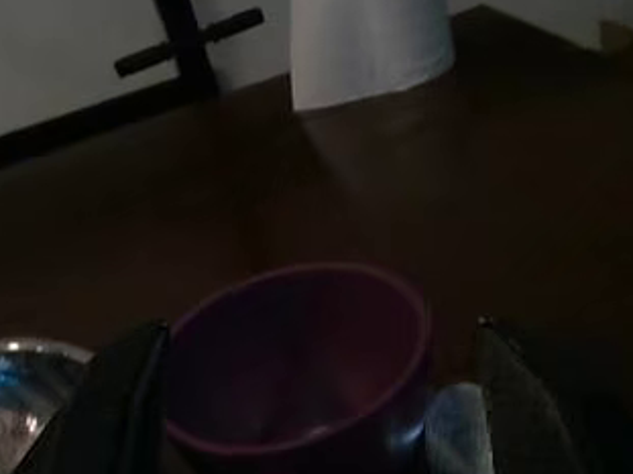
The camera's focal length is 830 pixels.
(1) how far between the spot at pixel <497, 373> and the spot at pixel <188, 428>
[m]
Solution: Approx. 0.176 m
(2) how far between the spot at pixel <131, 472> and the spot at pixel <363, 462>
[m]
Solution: Approx. 0.159 m
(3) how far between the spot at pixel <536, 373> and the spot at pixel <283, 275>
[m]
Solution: Approx. 0.202 m
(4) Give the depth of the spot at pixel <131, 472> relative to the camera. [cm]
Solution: Approx. 7.7 cm
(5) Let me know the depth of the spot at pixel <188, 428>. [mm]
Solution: Approx. 263 mm
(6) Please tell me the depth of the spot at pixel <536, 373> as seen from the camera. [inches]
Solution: Approx. 3.7 in
